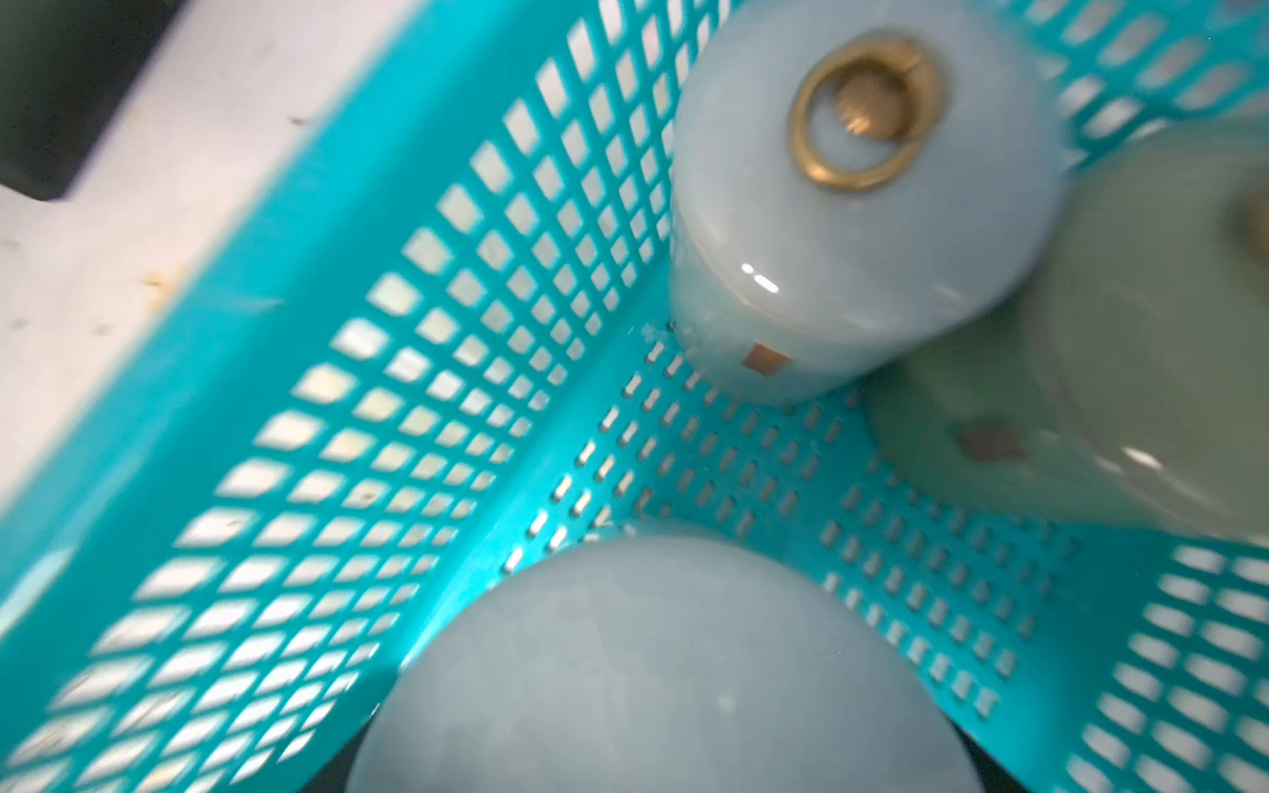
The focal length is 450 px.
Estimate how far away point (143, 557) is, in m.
0.074
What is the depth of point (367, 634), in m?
0.142
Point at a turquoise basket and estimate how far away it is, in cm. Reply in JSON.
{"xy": [412, 392], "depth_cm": 10.6}
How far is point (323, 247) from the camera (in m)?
0.073
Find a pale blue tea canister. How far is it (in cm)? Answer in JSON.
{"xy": [870, 125], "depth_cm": 7.9}
